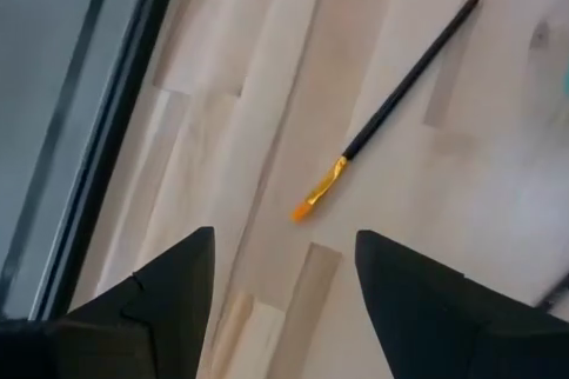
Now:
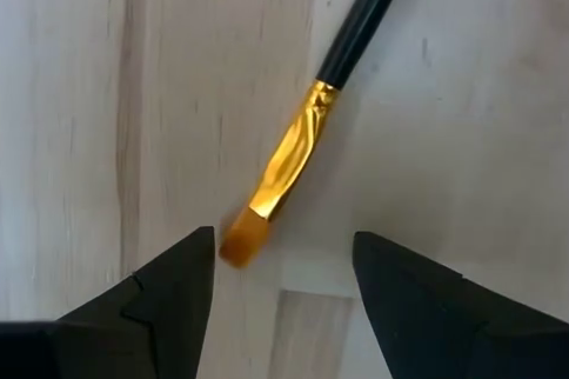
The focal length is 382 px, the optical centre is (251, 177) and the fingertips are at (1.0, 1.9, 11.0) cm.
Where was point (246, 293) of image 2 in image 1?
[293, 240]
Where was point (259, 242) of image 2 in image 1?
[307, 215]
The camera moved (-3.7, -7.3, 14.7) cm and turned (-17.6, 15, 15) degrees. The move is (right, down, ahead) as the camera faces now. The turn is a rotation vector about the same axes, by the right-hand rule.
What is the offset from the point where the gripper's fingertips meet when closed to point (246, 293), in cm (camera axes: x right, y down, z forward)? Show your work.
Same point in image 1: (293, 240)
Lens distortion: small
With the camera's turn undone = (293, 240) rotated by (17.6, -15, -15) degrees = (192, 123)
Parallax in y = 123 - 293 = -170 px
Pixels from centre = 123 - 177 = -54 px
Depth = (focal length * move down - pixels from centre * move ahead) / parallax = (382 * (-7.3) - (-54) * 14.7) / (-170) = (-2788.6 - (-793.8)) / (-170) = -1994.8 / (-170) = 11.7 cm
Right of the camera = (x - centre x) * depth / focal length = (246 - 251) * 11.7 / 382 = -0.2 cm
Down from the camera = (y - centre y) * depth / focal length = (293 - 177) * 11.7 / 382 = 3.6 cm
Offset = (right, down, depth) - fingertips = (-0.2, 3.6, 11.7) - (1.0, 1.9, 11.0) = (-1.2, 1.7, 0.7) cm
Between the fingers? no
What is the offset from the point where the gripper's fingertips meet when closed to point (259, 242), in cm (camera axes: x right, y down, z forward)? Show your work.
Same point in image 1: (307, 215)
Lens distortion: small
With the camera's turn undone = (307, 215) rotated by (17.6, -15, -15) degrees = (199, 94)
Parallax in y = 94 - 242 = -148 px
Pixels from centre = 94 - 177 = -83 px
Depth = (focal length * move down - pixels from centre * move ahead) / parallax = (382 * (-7.3) - (-83) * 14.7) / (-148) = (-2788.6 - (-1220.1)) / (-148) = -1568.5 / (-148) = 10.6 cm
Right of the camera = (x - centre x) * depth / focal length = (259 - 251) * 10.6 / 382 = 0.2 cm
Down from the camera = (y - centre y) * depth / focal length = (242 - 177) * 10.6 / 382 = 1.8 cm
Offset = (right, down, depth) - fingertips = (0.2, 1.8, 10.6) - (1.0, 1.9, 11.0) = (-0.8, -0.1, -0.4) cm
Between the fingers? yes
